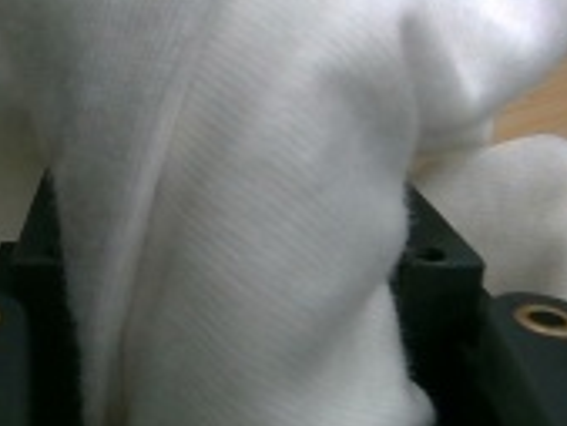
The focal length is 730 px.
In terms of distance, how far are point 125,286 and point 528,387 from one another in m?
0.035

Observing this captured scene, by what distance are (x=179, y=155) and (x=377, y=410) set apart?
0.029m

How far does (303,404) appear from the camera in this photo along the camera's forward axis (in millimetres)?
65

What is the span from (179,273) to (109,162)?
0.037 ft

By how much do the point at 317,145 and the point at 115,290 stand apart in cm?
2.2

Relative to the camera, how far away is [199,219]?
0.199ft

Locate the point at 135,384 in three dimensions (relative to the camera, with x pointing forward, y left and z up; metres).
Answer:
(0.068, 0.014, -0.016)

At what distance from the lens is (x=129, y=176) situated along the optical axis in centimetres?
6.1

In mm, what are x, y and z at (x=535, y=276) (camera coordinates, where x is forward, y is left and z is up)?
(97, -30, -8)

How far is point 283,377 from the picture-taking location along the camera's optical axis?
0.063 metres

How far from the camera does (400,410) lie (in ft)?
0.231

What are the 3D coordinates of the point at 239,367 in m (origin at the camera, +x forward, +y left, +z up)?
(0.062, 0.004, -0.013)

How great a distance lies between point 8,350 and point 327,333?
29 mm

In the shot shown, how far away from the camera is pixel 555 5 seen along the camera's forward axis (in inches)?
3.46

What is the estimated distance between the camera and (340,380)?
0.219ft

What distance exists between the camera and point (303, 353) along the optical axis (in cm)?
6.3

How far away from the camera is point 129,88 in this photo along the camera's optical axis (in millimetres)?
59

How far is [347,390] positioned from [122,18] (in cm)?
3.8
